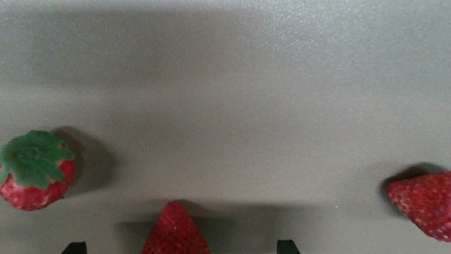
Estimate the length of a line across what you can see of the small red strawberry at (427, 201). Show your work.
Physical size ≈ 2.5 cm
Endpoints: (427, 174), (427, 234)
Apparent size = 234 - 174 = 60 px
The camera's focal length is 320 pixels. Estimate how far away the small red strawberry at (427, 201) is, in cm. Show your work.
Depth = focal length * physical size / apparent size = 320 * 2.5 / 60 = 13.3 cm
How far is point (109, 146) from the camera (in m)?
0.143
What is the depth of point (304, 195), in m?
0.150
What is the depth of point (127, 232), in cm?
15.8
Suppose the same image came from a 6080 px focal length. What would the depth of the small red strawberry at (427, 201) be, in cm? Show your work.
Depth = focal length * physical size / apparent size = 6080 * 2.5 / 60 = 253.3 cm
